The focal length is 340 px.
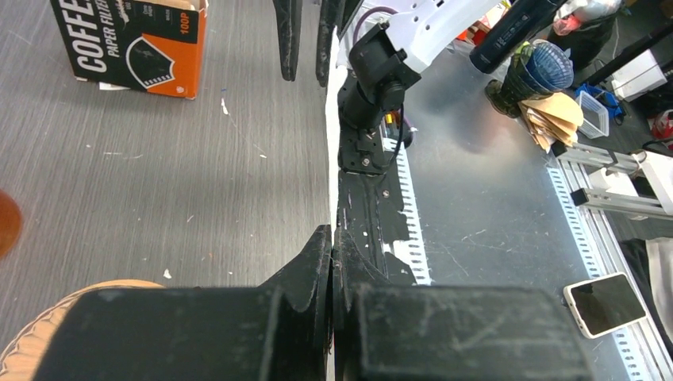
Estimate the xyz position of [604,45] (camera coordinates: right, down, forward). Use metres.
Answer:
(2.412, -1.324, 3.053)

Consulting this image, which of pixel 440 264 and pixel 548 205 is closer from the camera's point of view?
pixel 440 264

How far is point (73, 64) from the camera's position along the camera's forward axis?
1.270 feet

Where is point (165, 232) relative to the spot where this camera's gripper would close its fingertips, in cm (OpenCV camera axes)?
(-18.2, 2.6, 21.8)

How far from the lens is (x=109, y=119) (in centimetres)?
39.9

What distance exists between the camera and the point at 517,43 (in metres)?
0.681

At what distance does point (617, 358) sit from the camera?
531mm

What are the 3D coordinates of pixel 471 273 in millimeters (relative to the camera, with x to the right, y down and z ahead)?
(196, 117, 497)

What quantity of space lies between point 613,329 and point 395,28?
0.569m

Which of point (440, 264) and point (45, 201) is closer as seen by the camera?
point (45, 201)

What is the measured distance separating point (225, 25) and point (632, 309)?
81.8 cm

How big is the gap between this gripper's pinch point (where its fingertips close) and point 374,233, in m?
0.323

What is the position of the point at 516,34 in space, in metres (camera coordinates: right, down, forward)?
(0.353, -0.311, 0.667)

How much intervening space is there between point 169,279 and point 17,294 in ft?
0.398

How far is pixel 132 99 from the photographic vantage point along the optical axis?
421 millimetres

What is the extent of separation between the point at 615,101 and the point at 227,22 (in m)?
3.418

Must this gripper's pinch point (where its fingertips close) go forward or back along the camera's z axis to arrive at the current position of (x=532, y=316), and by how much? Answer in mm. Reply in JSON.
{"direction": "back", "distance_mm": 117}

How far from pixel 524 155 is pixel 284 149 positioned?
0.490 metres

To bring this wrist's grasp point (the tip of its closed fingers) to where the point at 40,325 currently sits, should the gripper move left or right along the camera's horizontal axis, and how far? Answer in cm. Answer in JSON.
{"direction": "left", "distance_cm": 15.8}

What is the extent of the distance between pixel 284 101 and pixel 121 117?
21.4 cm

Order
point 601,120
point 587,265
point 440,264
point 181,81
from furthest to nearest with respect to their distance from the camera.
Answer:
point 601,120
point 587,265
point 440,264
point 181,81

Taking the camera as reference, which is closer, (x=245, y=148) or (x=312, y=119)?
(x=245, y=148)

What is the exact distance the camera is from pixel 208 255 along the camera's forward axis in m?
0.374

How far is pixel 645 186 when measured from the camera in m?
0.785

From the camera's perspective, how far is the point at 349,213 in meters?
0.465

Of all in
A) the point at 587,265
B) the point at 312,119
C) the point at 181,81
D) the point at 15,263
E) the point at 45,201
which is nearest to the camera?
the point at 15,263

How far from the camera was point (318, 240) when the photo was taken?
122 mm
